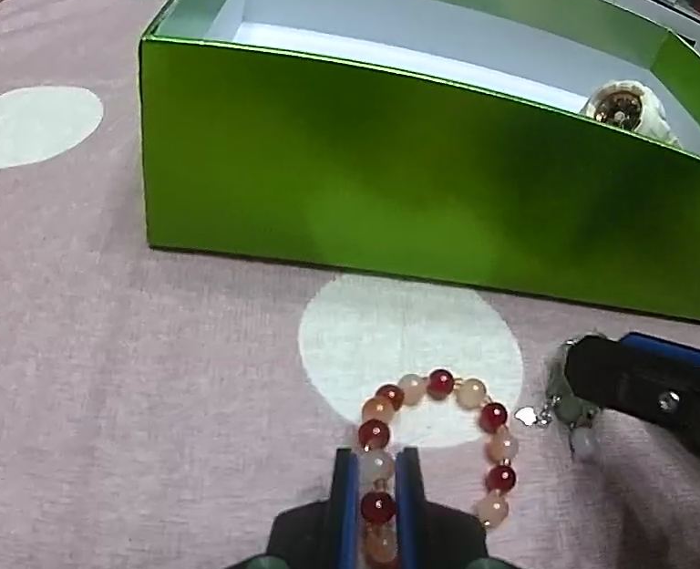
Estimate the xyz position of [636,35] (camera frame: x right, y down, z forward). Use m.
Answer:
(0.187, -0.169, 0.310)

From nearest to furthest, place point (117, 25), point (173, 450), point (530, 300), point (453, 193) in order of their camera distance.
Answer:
point (173, 450)
point (453, 193)
point (530, 300)
point (117, 25)

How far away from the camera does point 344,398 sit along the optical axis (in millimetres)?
155

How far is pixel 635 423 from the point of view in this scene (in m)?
0.169

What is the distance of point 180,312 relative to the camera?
0.163 metres

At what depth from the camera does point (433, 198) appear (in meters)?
0.165

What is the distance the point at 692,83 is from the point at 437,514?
1.051 ft

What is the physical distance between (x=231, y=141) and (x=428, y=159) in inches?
2.16

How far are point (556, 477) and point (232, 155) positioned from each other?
131 mm

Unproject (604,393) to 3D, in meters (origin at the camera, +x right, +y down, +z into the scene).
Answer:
(0.070, 0.029, 0.141)

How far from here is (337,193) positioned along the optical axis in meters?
0.163

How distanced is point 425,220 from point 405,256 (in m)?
0.016

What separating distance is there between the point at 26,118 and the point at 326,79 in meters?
0.164

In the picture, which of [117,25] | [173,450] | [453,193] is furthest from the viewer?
[117,25]

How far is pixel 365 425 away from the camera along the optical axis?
0.479 ft

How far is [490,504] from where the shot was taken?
0.451ft

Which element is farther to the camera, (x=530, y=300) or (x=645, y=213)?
(x=530, y=300)

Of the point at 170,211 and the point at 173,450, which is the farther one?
the point at 170,211

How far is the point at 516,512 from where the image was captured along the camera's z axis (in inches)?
5.49

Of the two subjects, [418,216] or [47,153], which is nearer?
[418,216]

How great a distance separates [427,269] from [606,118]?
5.51 inches

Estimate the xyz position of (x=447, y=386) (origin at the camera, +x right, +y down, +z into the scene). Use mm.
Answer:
(28, 30, 161)

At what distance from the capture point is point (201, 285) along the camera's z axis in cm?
17.2
